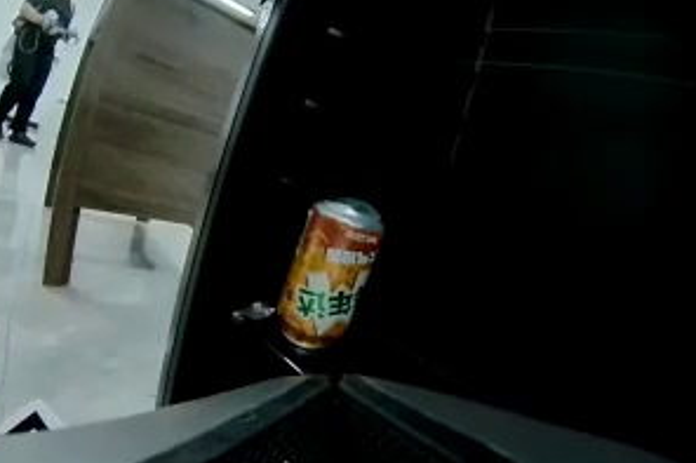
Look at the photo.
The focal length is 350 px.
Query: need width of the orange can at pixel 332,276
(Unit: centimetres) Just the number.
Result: 5.8
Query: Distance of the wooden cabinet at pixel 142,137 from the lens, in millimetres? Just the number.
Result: 776
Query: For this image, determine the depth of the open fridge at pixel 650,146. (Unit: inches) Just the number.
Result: 11.6
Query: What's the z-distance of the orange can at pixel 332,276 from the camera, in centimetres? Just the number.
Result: 25.7
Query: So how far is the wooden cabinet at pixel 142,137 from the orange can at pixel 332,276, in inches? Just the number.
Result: 28.7
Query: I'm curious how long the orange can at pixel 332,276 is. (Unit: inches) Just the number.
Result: 5.0
